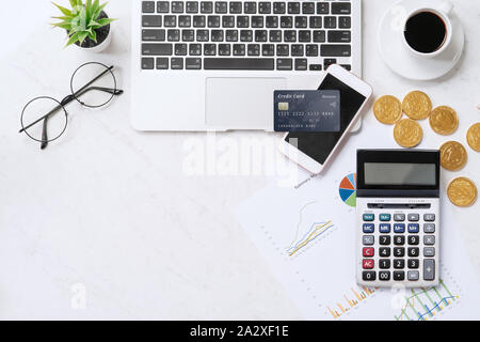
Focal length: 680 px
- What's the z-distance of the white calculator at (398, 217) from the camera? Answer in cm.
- 87.5 cm
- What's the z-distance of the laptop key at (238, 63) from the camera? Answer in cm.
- 88.3 cm
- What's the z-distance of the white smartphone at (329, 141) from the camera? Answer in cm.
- 89.2 cm
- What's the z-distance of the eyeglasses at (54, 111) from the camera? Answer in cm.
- 90.2 cm
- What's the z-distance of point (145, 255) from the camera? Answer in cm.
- 90.1 cm
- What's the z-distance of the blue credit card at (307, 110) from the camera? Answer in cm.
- 89.1 cm
